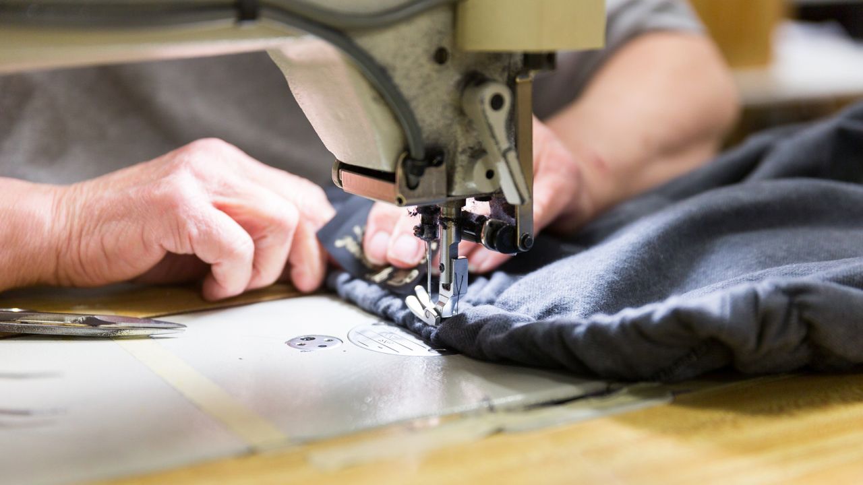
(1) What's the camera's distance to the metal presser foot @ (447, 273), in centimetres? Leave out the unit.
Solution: 54.7
